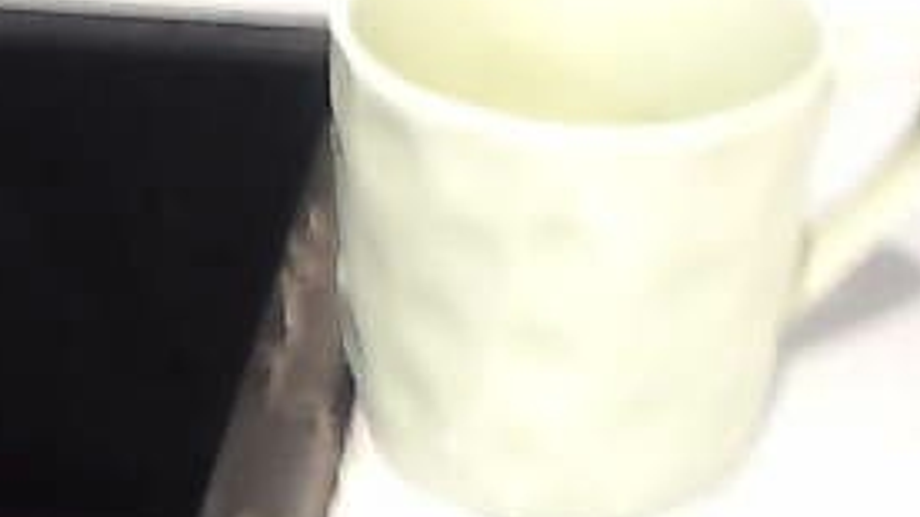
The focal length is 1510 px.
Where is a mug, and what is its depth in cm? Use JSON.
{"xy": [488, 331], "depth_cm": 26.7}
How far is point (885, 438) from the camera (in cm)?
31.3
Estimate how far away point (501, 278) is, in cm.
25.8
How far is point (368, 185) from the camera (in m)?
0.270
